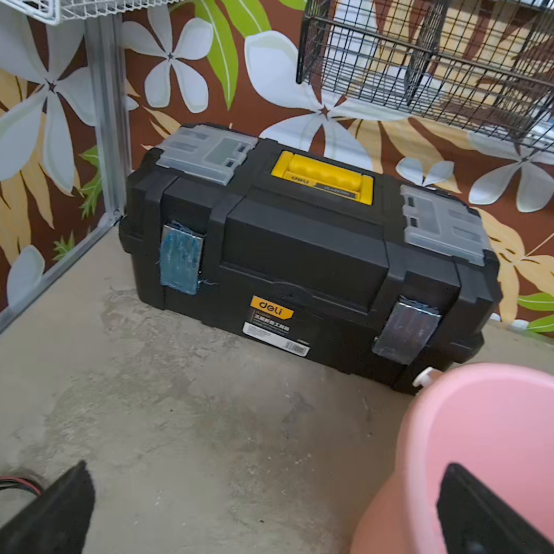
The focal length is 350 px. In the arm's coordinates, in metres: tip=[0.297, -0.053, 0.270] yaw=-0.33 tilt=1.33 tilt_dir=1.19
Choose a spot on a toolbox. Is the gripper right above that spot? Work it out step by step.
Toolbox: at (327, 260)
Spot straight below the gripper: below the picture
Error right in the picture ≈ 0.081 m
Error up in the picture ≈ 0.244 m
Picture right, in the arm's axes = (cos(yaw), sin(yaw)) = (cos(-0.33), sin(-0.33)) = (0.946, -0.324)
Picture up, in the arm's axes = (-sin(yaw), cos(yaw)) = (0.324, 0.946)
Move = error right × picture right + error up × picture up = 0.081 × (0.946, -0.324) + 0.244 × (0.324, 0.946) = (0.156, 0.205) m
Target = tip + move = (0.297, -0.053) + (0.156, 0.205) = (0.453, 0.152) m
Length of the move = √(0.156² + 0.205²) = 0.258 m
Lined up (within 0.02 m)? 0.258 ≥ 0.02, so no
